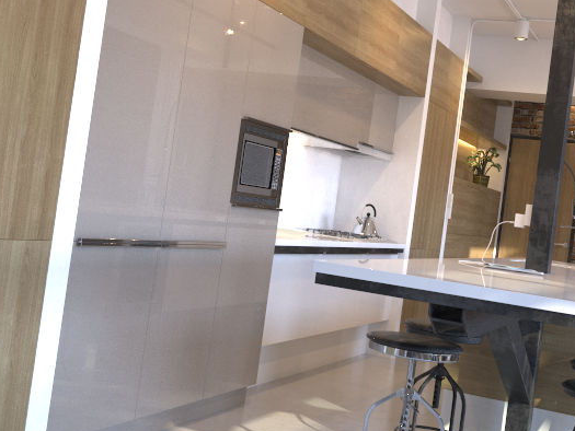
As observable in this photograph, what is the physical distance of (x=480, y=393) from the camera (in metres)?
4.62

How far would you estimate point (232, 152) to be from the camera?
14.7 ft

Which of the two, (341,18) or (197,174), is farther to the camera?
(341,18)

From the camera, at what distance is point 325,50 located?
5752 millimetres

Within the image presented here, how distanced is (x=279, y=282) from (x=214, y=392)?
0.90 meters

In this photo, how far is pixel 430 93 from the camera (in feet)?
24.7

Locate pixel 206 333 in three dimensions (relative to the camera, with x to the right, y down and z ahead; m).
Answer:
(-0.37, 0.54, 4.47)

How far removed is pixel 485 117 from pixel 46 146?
7.63m

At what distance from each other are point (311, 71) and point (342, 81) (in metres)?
0.55

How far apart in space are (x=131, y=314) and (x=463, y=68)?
5.31m

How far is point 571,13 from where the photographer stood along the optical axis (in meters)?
4.32

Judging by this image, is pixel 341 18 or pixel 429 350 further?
pixel 341 18

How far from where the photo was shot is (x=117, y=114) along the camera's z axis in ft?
11.7

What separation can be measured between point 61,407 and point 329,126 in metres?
3.12

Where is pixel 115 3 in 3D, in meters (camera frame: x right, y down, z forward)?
(-0.62, -0.76, 3.44)

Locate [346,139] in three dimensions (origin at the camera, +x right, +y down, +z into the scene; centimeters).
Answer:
(39, -51, 647)

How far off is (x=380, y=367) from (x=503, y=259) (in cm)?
174

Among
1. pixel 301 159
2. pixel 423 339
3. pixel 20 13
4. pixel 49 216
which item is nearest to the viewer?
pixel 20 13

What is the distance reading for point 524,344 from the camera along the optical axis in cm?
435

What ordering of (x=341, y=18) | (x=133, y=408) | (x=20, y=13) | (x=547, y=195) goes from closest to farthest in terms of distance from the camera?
(x=20, y=13) → (x=133, y=408) → (x=547, y=195) → (x=341, y=18)

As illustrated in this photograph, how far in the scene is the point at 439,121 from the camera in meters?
7.87

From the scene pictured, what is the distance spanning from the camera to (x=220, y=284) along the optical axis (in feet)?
14.9

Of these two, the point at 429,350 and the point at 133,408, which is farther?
the point at 133,408
